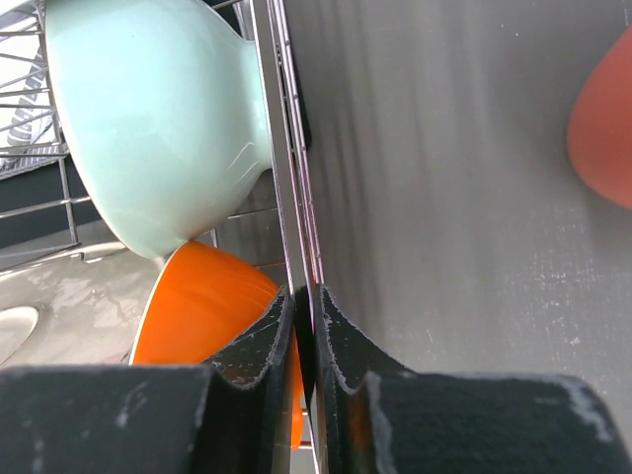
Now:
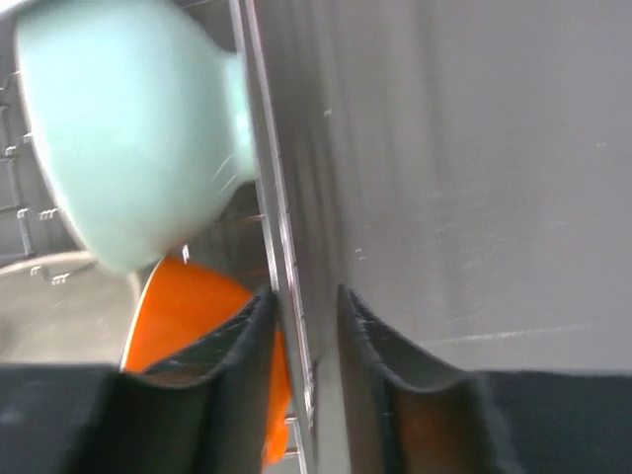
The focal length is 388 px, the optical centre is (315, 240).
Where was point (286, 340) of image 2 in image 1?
moved
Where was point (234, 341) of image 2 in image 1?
on the gripper
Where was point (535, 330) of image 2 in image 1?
out of view
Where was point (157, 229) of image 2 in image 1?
moved
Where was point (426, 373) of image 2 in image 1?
on the gripper
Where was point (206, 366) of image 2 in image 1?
on the gripper
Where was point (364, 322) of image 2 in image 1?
on the gripper
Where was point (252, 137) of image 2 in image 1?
moved
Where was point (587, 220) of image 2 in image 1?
out of view
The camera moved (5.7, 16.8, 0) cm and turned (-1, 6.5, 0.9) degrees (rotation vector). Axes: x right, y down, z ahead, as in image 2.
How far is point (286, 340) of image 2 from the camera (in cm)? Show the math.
Match in image 1: it moved, so can't triangulate
Depth by eye: about 14.4 cm
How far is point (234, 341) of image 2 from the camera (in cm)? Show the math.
Match in image 1: it moves with the camera, so can't triangulate
Depth by eye: about 9.1 cm
